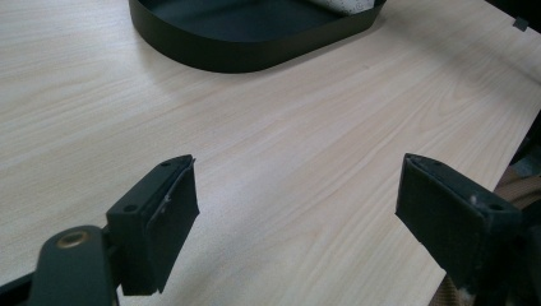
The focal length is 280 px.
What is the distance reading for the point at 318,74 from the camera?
0.815 ft

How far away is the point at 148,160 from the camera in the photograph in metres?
0.165

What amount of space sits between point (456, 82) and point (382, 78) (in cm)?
9.8

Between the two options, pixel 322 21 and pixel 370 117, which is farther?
pixel 322 21

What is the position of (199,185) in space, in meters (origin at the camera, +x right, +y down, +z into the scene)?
(-0.042, 0.019, 0.164)

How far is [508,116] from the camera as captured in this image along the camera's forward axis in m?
0.287

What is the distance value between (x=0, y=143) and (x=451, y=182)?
0.211 meters

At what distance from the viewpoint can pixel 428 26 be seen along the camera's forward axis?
14.30 inches

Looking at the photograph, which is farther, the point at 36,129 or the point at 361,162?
the point at 361,162

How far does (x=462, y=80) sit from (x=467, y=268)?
30.6cm

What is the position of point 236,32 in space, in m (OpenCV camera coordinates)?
(-0.031, -0.110, 0.252)

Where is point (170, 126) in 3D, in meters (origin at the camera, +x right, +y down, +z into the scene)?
(-0.066, -0.017, 0.181)

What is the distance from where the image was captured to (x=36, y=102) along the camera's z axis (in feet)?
0.549

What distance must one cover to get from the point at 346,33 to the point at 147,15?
19.2cm

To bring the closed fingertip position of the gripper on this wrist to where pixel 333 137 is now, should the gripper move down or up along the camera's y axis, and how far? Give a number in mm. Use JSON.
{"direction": "up", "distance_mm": 20}

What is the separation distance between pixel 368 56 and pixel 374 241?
19.5cm

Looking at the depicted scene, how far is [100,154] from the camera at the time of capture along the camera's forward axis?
0.523ft

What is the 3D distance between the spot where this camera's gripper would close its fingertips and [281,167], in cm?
7.1

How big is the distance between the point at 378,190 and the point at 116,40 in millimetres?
225

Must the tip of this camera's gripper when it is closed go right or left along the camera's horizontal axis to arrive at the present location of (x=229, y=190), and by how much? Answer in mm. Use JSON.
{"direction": "left", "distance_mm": 35}

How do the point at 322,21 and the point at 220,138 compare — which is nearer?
the point at 220,138

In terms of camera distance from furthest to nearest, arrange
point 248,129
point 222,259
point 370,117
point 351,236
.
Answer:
point 370,117 > point 248,129 > point 351,236 > point 222,259

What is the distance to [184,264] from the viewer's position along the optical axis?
0.138m

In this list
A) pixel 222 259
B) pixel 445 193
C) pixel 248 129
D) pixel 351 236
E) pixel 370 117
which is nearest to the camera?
pixel 445 193

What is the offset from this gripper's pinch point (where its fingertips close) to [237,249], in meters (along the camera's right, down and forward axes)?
(-0.027, 0.044, 0.035)

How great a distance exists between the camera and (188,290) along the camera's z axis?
0.133m

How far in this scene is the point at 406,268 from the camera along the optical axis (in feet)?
0.542
